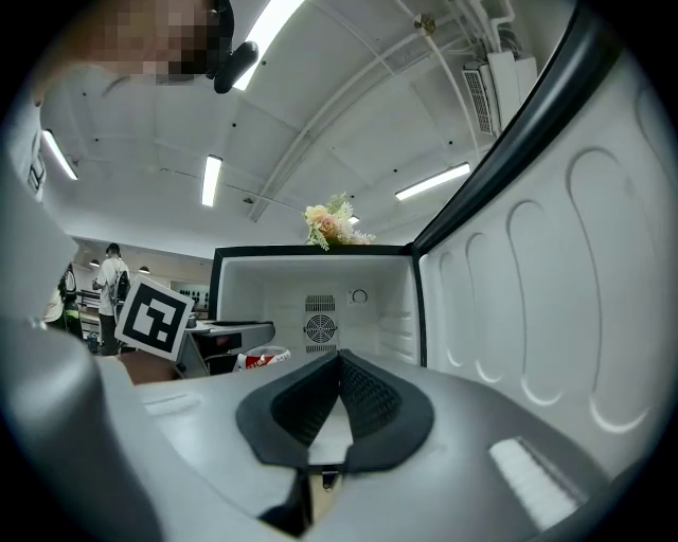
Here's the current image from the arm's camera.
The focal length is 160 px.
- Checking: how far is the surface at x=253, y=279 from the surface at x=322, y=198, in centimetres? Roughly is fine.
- I get 351 cm.
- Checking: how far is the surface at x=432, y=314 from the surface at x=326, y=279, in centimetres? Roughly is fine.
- I get 29 cm.
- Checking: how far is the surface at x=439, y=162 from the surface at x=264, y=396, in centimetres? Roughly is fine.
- I get 361 cm.
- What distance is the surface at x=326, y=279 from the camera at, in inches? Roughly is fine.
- Estimated at 18 in.
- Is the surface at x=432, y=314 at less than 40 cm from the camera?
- yes
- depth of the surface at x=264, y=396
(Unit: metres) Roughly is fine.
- It's about 0.05 m away.
